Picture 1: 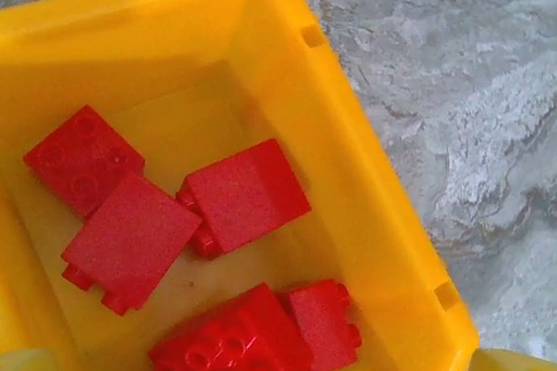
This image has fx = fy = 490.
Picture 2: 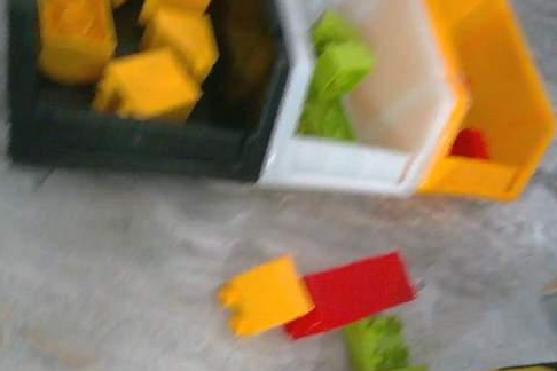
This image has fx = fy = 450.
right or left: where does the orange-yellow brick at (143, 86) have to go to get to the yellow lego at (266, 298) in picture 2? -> right
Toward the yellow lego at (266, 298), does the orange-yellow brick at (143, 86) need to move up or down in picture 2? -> down
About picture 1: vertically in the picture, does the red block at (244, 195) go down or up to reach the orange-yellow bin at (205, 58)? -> up
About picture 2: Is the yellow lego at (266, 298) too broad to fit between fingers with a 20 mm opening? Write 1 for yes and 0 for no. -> 1
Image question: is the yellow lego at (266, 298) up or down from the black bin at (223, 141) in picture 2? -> down
